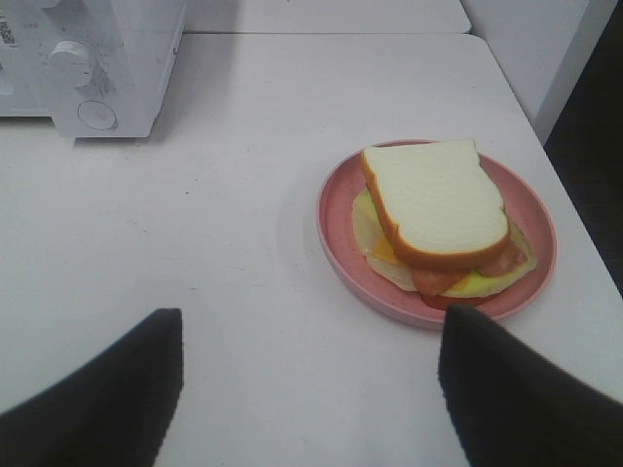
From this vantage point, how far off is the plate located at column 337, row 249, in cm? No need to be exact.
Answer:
43 centimeters
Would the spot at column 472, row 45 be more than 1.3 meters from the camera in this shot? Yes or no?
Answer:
No
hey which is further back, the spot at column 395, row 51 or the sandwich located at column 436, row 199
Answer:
The spot at column 395, row 51
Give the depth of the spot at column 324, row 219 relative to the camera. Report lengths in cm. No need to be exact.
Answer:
44 centimeters
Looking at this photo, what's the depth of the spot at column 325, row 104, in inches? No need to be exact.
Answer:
23 inches
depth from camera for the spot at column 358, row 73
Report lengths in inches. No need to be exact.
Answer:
25 inches
